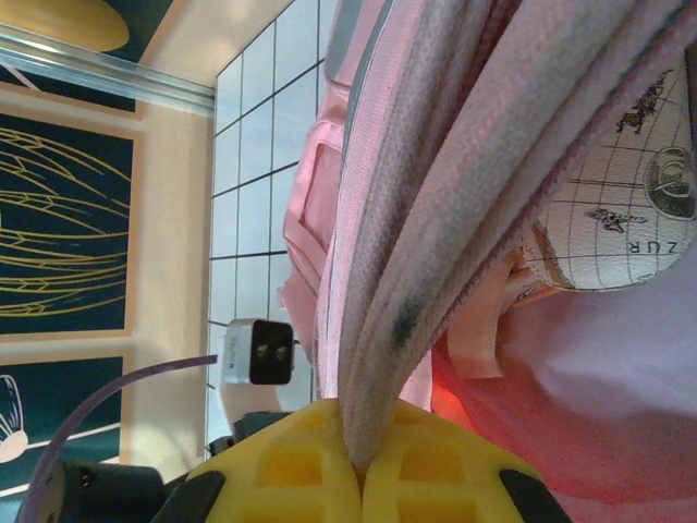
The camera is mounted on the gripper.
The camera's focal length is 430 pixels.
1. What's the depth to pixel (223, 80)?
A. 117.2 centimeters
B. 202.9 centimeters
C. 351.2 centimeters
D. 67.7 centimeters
D. 67.7 centimeters
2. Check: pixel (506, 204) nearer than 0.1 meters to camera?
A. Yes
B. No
A. Yes
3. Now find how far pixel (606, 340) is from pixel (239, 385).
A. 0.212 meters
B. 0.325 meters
A. 0.212 meters
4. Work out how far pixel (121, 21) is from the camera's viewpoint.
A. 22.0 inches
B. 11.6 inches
A. 22.0 inches
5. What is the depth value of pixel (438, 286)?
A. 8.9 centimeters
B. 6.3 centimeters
B. 6.3 centimeters
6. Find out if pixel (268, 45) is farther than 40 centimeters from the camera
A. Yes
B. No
A. Yes
